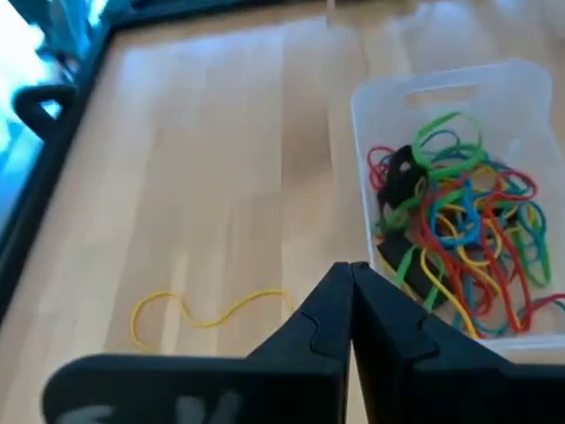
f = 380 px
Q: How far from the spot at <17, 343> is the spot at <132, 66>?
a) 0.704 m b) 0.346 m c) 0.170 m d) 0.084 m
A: b)
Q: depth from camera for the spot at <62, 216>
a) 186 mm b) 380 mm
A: b)
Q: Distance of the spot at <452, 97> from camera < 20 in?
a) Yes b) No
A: a)
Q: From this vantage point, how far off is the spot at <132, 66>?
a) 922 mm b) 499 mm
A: b)
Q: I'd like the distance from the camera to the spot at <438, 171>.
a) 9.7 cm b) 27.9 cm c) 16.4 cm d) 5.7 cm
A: b)
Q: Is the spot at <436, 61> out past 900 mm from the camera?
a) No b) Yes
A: a)
